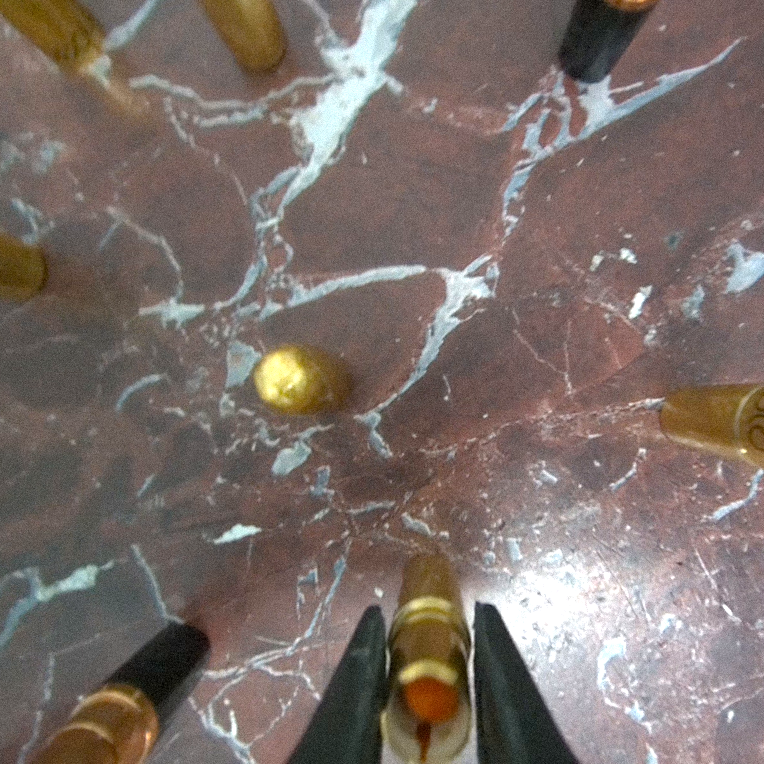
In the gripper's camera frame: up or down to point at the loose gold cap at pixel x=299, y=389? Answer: Up.
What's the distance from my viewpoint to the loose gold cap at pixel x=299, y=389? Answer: 0.100 metres.
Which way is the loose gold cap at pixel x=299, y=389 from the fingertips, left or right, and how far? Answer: 0.030 metres left.
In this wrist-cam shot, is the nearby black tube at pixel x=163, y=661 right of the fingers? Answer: No.
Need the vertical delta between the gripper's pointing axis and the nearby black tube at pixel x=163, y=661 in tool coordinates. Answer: 0.028 metres down.
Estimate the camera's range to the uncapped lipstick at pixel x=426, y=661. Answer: 0.081 metres.
